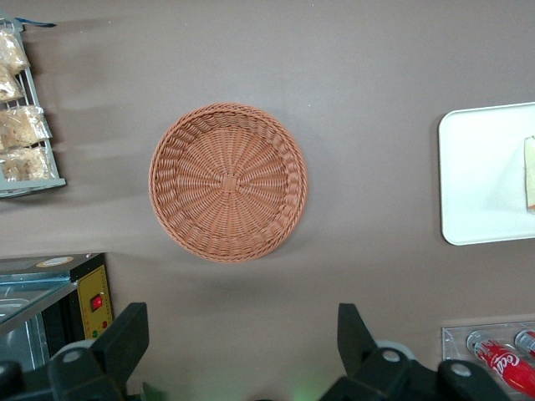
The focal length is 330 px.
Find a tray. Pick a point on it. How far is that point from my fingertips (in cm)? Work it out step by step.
Where the fingertips would meet: at (245, 308), depth ≈ 16.3 cm
Tray: at (480, 139), depth ≈ 62.5 cm
Ahead = object depth - fingertip depth = 62.5 - 16.3 = 46.2 cm
Right of the fingertips ≈ 42.0 cm
Down from the fingertips ≈ -17.9 cm
Total distance = √(ahead² + right² + down²) = √(46.2² + 42.0² + (-17.9)²) = 65.0 cm
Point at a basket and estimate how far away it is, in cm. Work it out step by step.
Position in the image: (227, 180)
Edges: (171, 126), (284, 239)
Span in pixels = √((284 - 171)² + (239 - 126)²) = 160 px
True span ≈ 29.1 cm
Depth = focal length · true span / span in pixels = 330 · 29.1 / 160 = 60.0 cm
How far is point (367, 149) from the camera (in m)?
0.634
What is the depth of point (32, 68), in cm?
62.6
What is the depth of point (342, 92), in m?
0.621
